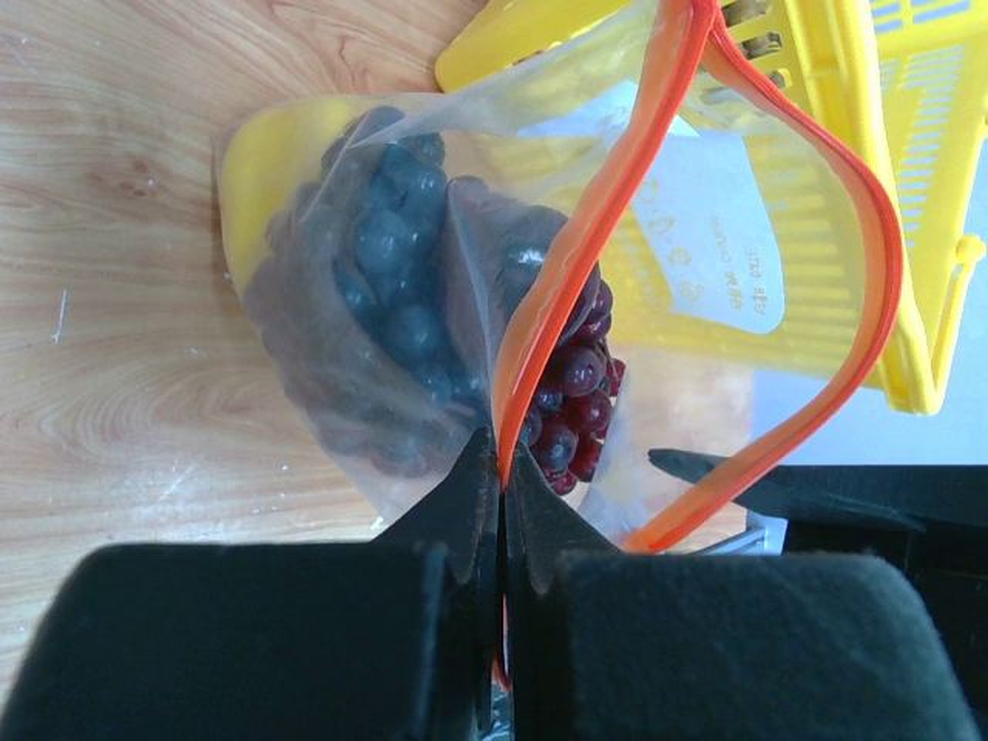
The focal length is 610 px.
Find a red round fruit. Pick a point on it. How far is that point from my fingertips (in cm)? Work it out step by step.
Where the fingertips would meet: at (500, 451), depth ≈ 14.9 cm
Red round fruit: at (584, 462), depth ≈ 20.0 cm
Ahead = object depth - fingertip depth = 20.0 - 14.9 = 5.1 cm
Right of the fingertips ≈ 2.7 cm
Down from the fingertips ≈ 1.0 cm
Distance = √(ahead² + right² + down²) = √(5.1² + 2.7² + 1.0²) = 5.9 cm
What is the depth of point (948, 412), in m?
0.66
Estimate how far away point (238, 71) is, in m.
0.29
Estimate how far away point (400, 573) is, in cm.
3.5
